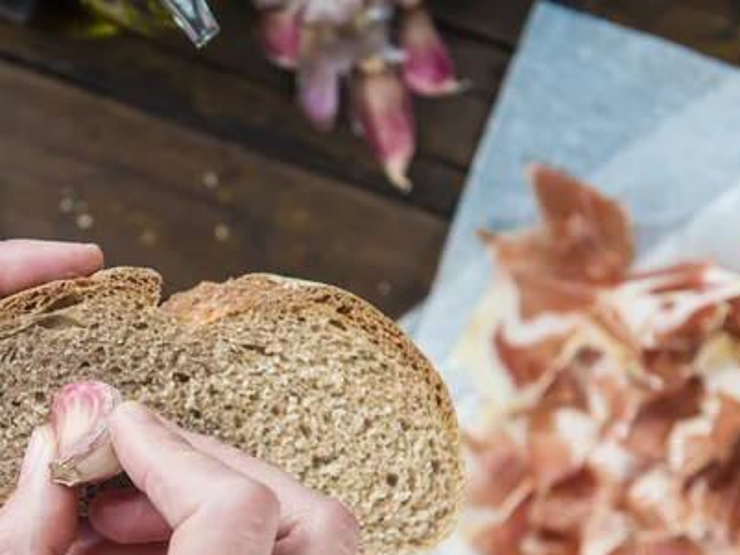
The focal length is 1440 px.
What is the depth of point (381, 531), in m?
0.386
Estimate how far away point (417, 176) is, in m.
0.497
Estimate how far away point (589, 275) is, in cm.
49.4
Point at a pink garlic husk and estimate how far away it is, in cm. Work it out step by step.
Position in the image: (384, 120)
Edges: (370, 69), (405, 190)
Size in the image = √((405 − 370)² + (190 − 69)²) = 126 px
Physical size ≈ 4.3 cm
Depth = focal length × physical size ÷ size in the image = 1440 × 4.3 ÷ 126 = 49.1 cm
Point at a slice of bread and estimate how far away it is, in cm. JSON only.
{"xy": [205, 384], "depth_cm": 36.1}
